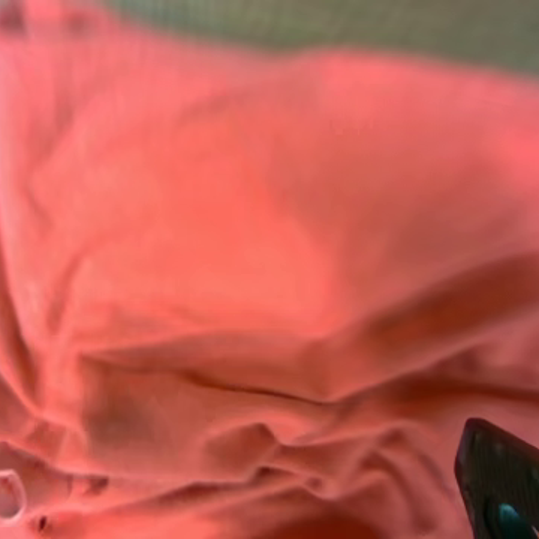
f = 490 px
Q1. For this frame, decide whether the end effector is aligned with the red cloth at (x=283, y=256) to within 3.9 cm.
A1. Yes

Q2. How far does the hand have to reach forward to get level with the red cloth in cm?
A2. Roughly 7.7 cm

